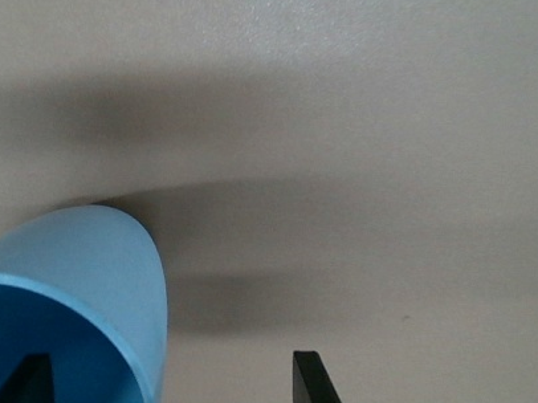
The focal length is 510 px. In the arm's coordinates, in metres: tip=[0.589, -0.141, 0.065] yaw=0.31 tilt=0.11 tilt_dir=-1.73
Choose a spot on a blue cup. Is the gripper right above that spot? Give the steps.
Blue cup: pixel (68, 288)
Spot straight below the gripper: (172, 370)
Error right in the image ≈ -0.023 m
Error up in the image ≈ 0.039 m
Image right, in the arm's axes = (cos(yaw), sin(yaw)) = (cos(0.31), sin(0.31)) = (0.952, 0.305)
Image up, in the arm's axes = (-sin(yaw), cos(yaw)) = (-0.305, 0.952)
Move = error right × image right + error up × image up = -0.023 × (0.952, 0.305) + 0.039 × (-0.305, 0.952) = (-0.034, 0.030) m
New position = tip + move = (0.589, -0.141) + (-0.034, 0.030) = (0.555, -0.111) m
Length of the move = √((-0.034)² + 0.030²) = 0.045 m
Lined up (within 0.02 m)? 0.045 ≥ 0.02, so no
